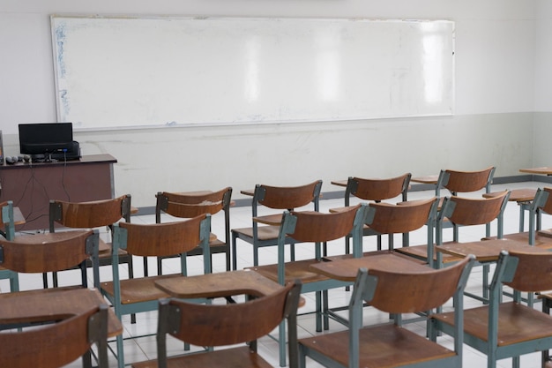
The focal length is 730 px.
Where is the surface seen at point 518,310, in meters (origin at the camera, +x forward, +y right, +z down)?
(3.11, 1.04, 0.54)

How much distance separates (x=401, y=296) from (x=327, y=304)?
1.88 metres

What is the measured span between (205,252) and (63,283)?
2351mm

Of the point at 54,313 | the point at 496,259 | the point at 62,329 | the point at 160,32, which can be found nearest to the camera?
the point at 62,329

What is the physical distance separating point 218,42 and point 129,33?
1050 millimetres

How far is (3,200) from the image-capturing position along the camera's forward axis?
6.83 metres

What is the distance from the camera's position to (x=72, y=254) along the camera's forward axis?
315 cm

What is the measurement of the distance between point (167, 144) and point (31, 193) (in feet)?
6.58

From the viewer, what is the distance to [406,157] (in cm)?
991

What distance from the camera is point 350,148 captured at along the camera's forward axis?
952cm

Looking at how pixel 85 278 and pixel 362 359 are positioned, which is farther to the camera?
pixel 85 278

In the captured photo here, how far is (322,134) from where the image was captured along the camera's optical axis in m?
9.31

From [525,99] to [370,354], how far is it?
28.9 feet

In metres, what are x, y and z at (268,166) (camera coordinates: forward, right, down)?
(9.09, -0.09, -0.22)

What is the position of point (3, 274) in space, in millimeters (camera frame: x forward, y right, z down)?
(3744, -1403, 467)

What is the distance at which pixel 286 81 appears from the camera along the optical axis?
29.4 ft

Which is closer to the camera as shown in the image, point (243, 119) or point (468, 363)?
point (468, 363)

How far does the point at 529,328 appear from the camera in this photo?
113 inches

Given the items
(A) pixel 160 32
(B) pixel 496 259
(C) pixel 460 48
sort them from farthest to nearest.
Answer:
(C) pixel 460 48, (A) pixel 160 32, (B) pixel 496 259

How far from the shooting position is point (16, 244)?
303cm

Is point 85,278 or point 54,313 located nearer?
point 54,313

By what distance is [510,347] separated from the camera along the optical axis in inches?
108

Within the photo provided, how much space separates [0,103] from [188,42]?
2.18 m
